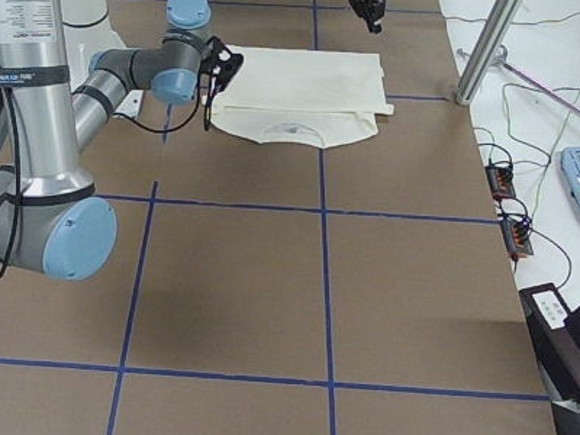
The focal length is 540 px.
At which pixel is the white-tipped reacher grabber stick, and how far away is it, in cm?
(544, 89), 158.5 cm
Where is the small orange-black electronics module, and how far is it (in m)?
(499, 179), 1.384 m
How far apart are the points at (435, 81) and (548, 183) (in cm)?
40.2
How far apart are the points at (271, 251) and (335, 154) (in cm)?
33.2
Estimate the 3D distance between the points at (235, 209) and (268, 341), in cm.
32.6
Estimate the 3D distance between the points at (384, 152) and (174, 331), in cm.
69.4
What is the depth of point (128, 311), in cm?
109.2
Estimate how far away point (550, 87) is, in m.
1.60
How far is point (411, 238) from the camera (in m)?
1.19
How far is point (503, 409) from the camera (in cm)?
97.9
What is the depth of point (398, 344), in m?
1.05
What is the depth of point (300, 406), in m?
0.98
